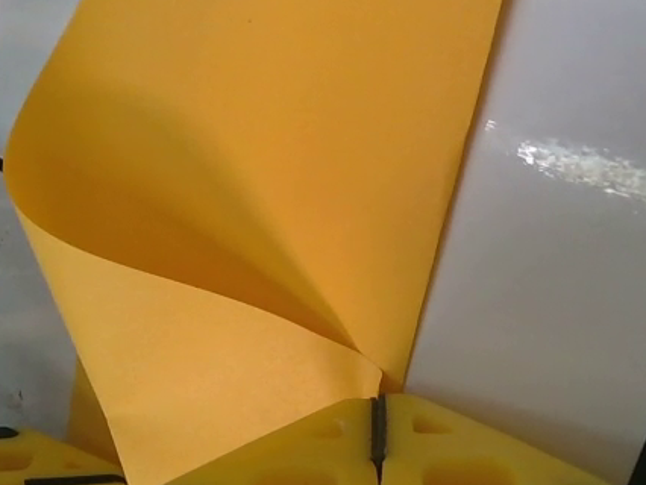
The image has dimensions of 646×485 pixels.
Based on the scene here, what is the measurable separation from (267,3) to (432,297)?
0.058 m

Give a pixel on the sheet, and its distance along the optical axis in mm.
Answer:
(291, 68), 101 mm

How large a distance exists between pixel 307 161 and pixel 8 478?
0.345 feet

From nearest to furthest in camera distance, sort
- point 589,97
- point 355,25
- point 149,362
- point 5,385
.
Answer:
point 589,97 → point 355,25 → point 149,362 → point 5,385

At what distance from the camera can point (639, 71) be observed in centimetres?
6.7

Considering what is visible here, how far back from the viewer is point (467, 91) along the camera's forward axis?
0.082 meters

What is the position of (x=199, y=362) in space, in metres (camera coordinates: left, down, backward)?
(0.024, 0.023, -0.118)

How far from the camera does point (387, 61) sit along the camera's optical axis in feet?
0.293

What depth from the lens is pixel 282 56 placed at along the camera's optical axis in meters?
0.102

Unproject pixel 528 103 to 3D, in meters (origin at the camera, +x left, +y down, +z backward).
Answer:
(-0.027, -0.018, -0.077)

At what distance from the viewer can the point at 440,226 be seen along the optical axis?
8.7 cm

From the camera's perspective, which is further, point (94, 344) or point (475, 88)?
point (94, 344)

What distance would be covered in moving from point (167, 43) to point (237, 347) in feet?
0.205

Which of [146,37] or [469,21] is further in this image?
[146,37]

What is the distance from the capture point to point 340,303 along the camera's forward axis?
101 mm

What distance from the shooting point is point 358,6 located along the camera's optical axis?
9.1 centimetres

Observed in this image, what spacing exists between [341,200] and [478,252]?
0.081ft

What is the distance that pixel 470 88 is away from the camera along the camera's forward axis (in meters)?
0.082
